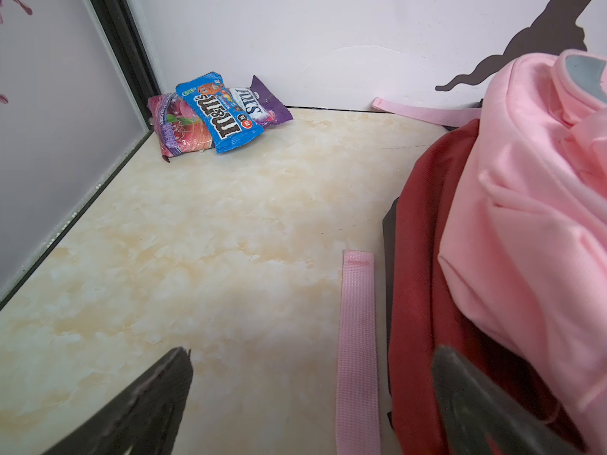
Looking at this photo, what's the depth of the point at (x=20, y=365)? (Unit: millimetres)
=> Around 167 millimetres.
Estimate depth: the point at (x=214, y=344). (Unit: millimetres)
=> Around 176 millimetres.
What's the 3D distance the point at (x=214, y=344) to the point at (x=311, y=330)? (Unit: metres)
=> Around 0.066 metres.
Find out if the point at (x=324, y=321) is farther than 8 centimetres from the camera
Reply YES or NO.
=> YES.
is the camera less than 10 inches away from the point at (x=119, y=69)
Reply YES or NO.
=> NO.
